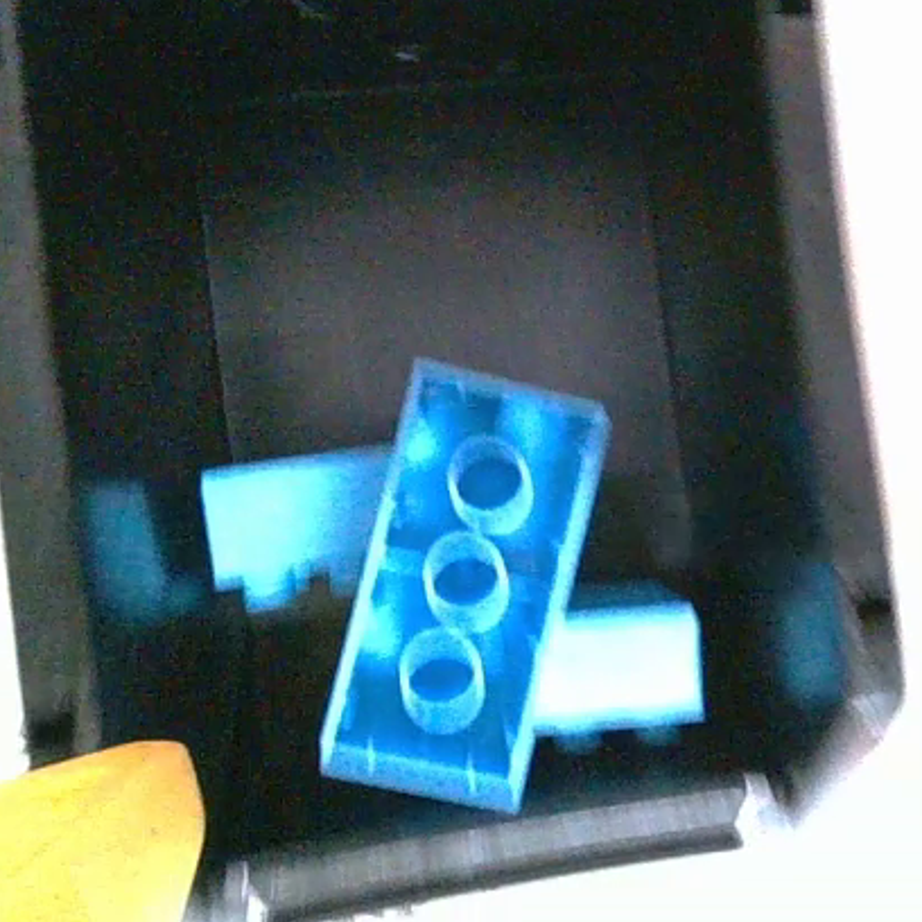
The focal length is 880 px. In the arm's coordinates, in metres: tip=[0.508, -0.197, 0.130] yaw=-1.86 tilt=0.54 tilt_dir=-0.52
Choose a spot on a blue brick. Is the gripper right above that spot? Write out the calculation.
Blue brick: at (471, 568)
Where the gripper would land: (538, 686)
Gap right in the picture ≈ -0.011 m
Gap up in the picture ≈ 0.020 m
Picture right, in the arm's axes = (cos(yaw), sin(yaw)) = (cos(-1.86), sin(-1.86)) = (-0.285, -0.958)
Picture up, in the arm's axes = (-sin(yaw), cos(yaw)) = (0.958, -0.285)
Move = gap right × picture right + gap up × picture up = -0.011 × (-0.285, -0.958) + 0.020 × (0.958, -0.285) = (0.022, 0.005) m
New position = tip + move = (0.508, -0.197) + (0.022, 0.005) = (0.530, -0.192) m
Length of the move = √(0.022² + 0.005²) = 0.023 m
Lined up (within 0.02 m)? 0.023 ≥ 0.02, so no
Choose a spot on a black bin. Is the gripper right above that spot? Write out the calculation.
Black bin: at (283, 154)
Where the gripper would land: (538, 686)
Gap right in the picture ≈ -0.051 m
Gap up in the picture ≈ 0.108 m
Picture right, in the arm's axes = (cos(yaw), sin(yaw)) = (cos(-1.86), sin(-1.86)) = (-0.285, -0.958)
Picture up, in the arm's axes = (-sin(yaw), cos(yaw)) = (0.958, -0.285)
Move = gap right × picture right + gap up × picture up = -0.051 × (-0.285, -0.958) + 0.108 × (0.958, -0.285) = (0.118, 0.018) m
New position = tip + move = (0.508, -0.197) + (0.118, 0.018) = (0.626, -0.179) m
Length of the move = √(0.118² + 0.018²) = 0.119 m
Lined up (within 0.02 m)? 0.119 ≥ 0.02, so no
